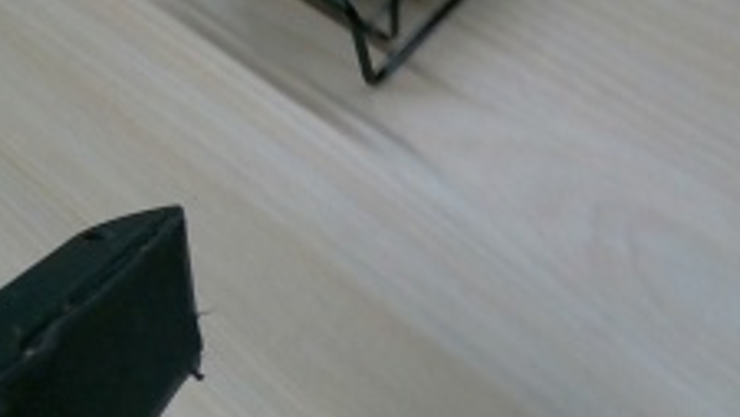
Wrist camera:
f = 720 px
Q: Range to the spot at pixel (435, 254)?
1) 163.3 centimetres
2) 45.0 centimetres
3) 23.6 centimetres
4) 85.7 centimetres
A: 3
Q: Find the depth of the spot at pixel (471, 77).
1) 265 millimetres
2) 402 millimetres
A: 1
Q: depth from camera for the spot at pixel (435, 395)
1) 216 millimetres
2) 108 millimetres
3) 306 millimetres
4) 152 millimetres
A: 1
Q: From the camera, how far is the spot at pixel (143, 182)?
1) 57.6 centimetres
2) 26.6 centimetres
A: 2
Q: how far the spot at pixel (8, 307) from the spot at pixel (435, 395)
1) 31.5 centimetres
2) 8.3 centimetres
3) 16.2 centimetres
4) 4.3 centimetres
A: 3
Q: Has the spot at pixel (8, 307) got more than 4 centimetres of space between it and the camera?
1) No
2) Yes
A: 2
